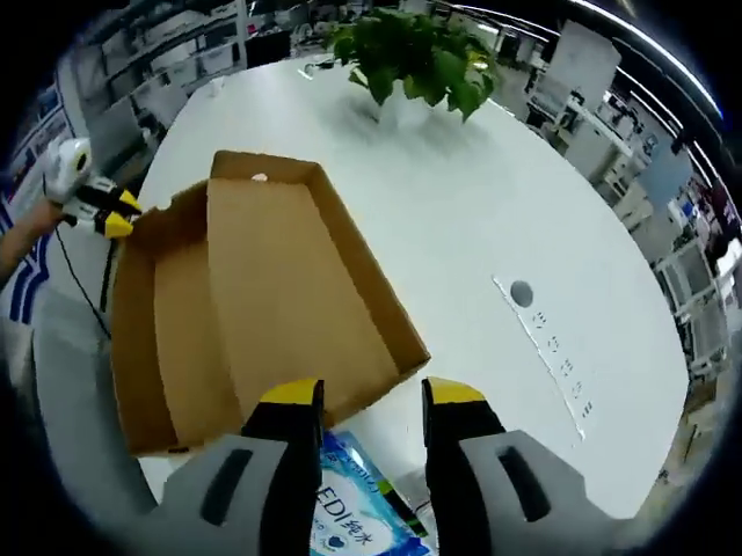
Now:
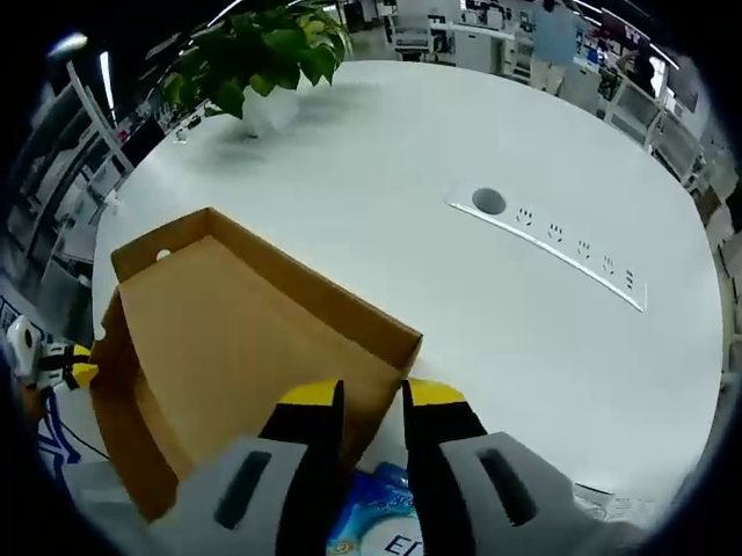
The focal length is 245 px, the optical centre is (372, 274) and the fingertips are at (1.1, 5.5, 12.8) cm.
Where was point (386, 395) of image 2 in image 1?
[384, 387]
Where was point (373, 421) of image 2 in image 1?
[367, 400]
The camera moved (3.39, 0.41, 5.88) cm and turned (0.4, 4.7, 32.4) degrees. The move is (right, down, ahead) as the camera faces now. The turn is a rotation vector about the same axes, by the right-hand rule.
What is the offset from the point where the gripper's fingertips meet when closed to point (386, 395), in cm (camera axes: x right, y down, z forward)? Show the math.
Match in image 1: (384, 387)
Lens distortion: too large to triangulate
Depth by eye: about 15.2 cm
Right of the camera: about 1.0 cm
Down from the camera: about 8.3 cm
Offset = (right, down, depth) - fingertips = (1.0, 8.3, 15.2) - (1.1, 5.5, 12.8) = (-0.1, 2.8, 2.4) cm
Between the fingers? no
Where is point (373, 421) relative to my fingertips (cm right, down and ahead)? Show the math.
Match in image 1: (367, 400)
Lens distortion: too large to triangulate
Depth by eye: about 13.7 cm
Right of the camera: about 0.1 cm
Down from the camera: about 9.5 cm
Offset = (right, down, depth) - fingertips = (0.1, 9.5, 13.7) - (1.1, 5.5, 12.8) = (-1.0, 4.0, 0.9) cm
Between the fingers? no
